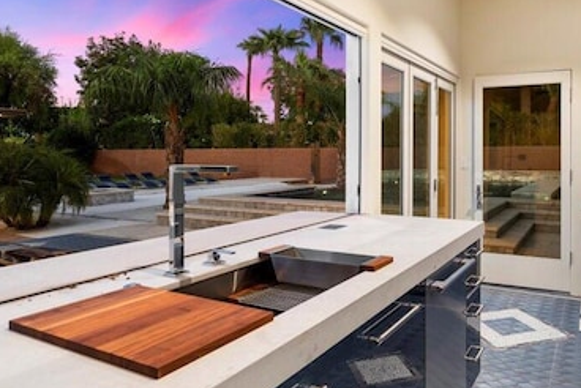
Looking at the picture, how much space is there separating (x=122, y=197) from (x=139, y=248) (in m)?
0.21

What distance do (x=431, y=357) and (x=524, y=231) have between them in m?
3.30

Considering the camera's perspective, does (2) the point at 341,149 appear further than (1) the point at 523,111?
No

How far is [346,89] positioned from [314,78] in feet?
1.45

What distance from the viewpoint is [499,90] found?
4698 mm

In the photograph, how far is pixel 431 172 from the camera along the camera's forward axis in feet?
14.2

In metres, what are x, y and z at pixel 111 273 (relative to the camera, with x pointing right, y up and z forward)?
(-0.53, -0.24, 1.68)

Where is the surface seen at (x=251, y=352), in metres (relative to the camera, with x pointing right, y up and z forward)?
(-0.07, -0.31, 1.05)

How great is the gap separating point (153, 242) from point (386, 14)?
7.06ft

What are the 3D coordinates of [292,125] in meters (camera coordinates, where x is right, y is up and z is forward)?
(0.02, 0.35, 2.56)

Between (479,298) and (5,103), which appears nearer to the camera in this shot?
(5,103)

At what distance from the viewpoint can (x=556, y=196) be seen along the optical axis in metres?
4.45

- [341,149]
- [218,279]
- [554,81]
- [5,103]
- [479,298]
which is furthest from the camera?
[554,81]

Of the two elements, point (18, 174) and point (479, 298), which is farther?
point (479, 298)

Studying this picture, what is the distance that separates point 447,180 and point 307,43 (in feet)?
8.85

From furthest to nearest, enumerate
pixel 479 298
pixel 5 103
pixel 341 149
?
pixel 341 149
pixel 479 298
pixel 5 103

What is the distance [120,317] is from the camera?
1.24 meters

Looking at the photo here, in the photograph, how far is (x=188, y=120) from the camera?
1.94 metres

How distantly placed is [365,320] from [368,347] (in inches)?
3.2

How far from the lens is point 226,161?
208cm

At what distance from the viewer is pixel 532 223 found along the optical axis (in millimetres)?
4632

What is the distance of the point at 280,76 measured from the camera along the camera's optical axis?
2424mm

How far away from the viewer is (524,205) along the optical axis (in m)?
4.67
